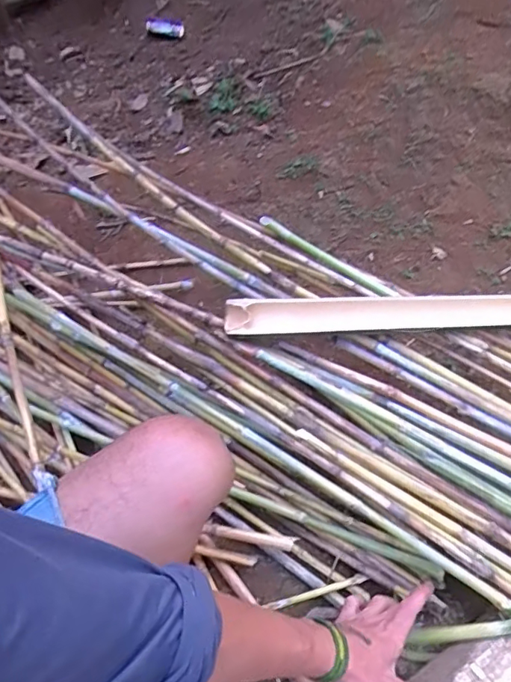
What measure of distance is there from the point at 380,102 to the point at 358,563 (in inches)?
44.25

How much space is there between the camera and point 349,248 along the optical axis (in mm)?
1057

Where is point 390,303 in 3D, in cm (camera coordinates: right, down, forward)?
(18.5, -5.1, 70.3)

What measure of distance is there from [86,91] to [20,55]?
1.220ft

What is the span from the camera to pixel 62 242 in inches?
32.38

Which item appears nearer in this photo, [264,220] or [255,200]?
[264,220]

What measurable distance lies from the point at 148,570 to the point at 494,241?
3.065 feet

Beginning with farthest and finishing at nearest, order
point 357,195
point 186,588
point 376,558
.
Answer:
point 357,195 → point 376,558 → point 186,588

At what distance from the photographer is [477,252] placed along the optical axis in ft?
3.36

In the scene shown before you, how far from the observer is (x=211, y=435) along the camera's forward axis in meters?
0.46

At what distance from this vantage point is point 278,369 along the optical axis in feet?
2.25

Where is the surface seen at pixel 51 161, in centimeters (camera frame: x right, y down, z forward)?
(-46.5, -40.9, 117.3)

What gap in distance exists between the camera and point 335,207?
1.11m

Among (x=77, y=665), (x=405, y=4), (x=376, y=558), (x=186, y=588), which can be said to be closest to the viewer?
(x=77, y=665)

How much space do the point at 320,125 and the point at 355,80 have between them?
0.631 ft

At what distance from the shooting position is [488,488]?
61.4 centimetres

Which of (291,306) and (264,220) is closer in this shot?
(291,306)

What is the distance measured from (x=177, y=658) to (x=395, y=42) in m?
1.54

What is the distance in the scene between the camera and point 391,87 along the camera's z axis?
1.33 metres

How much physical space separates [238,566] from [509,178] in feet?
3.22

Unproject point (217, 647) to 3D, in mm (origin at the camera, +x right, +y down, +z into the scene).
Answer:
(-28, 223, 375)

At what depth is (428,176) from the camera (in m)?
1.16
